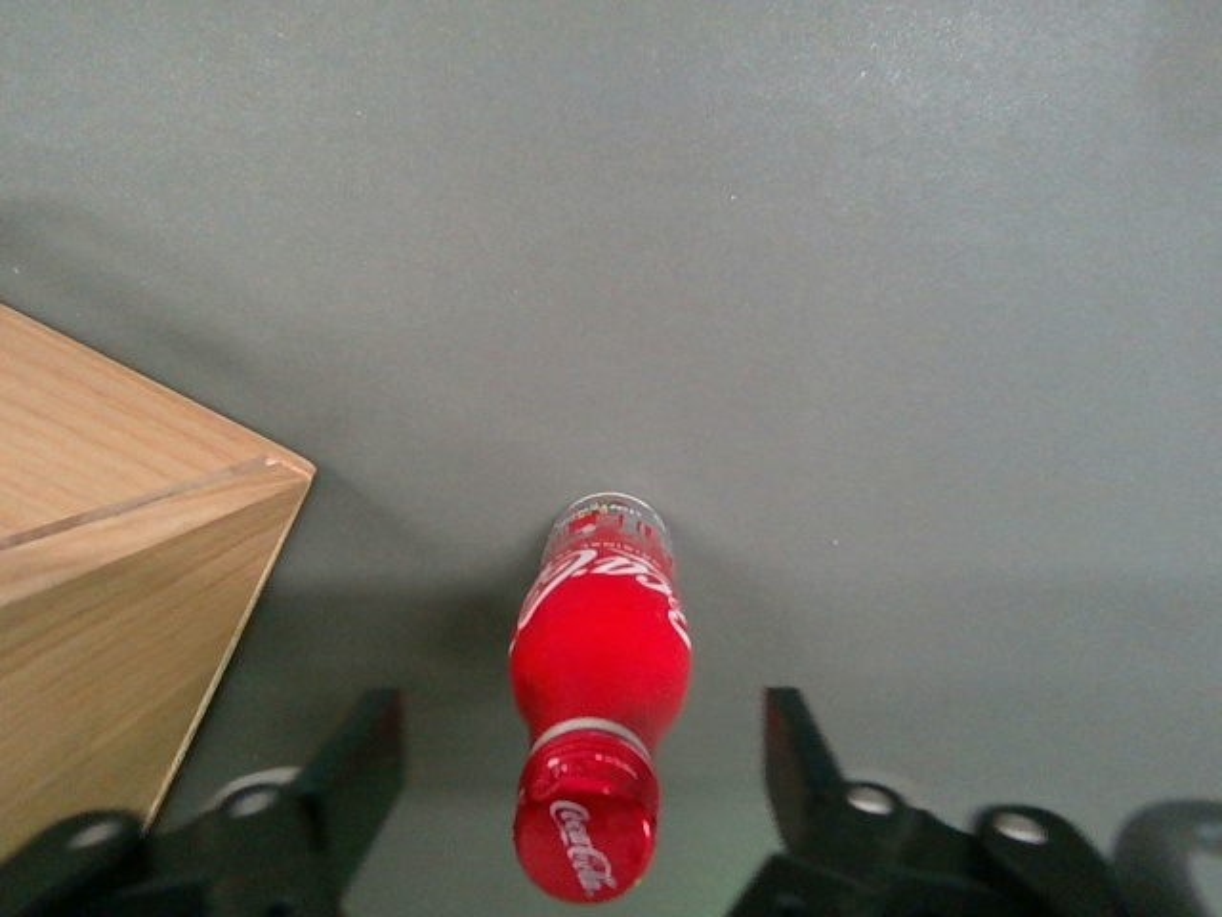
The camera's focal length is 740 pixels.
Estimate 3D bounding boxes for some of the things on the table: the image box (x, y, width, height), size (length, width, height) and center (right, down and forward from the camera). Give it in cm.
- red coca-cola bottle: [510, 493, 181, 409], [4.5, 3.9, 18.4], [-0.3, 4.4, 22.3] cm

